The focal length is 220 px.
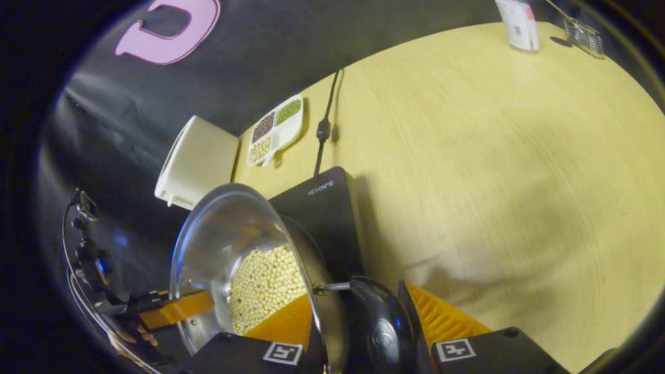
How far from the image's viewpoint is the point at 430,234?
18.8cm

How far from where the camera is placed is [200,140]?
0.44m

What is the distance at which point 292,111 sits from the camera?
42.0cm

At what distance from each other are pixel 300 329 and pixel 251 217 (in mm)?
182

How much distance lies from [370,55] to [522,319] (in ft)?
1.86

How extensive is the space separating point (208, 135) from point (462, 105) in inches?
20.71

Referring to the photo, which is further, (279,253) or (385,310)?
(279,253)

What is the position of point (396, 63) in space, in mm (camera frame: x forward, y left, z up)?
(342, -111, 271)

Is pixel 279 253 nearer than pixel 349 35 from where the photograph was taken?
Yes

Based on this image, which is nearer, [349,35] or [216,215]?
[216,215]

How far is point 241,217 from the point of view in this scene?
250 mm

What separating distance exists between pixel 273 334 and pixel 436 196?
0.19 m

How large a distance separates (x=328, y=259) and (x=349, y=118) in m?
0.25

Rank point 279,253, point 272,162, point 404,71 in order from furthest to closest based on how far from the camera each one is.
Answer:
point 272,162 > point 404,71 > point 279,253

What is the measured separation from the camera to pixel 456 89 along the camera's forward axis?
24.0 centimetres

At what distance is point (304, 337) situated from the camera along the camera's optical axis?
0.08 m

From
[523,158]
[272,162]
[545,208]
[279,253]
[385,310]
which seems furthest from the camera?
[272,162]

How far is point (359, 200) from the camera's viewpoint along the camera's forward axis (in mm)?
254

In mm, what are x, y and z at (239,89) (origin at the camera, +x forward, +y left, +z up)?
(428, 226, 257)

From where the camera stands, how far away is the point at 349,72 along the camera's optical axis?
0.41 meters

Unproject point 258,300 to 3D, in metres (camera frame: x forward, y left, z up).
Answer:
(0.222, 0.096, -0.153)

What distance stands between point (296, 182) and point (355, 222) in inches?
6.40

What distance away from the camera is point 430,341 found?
0.06 meters
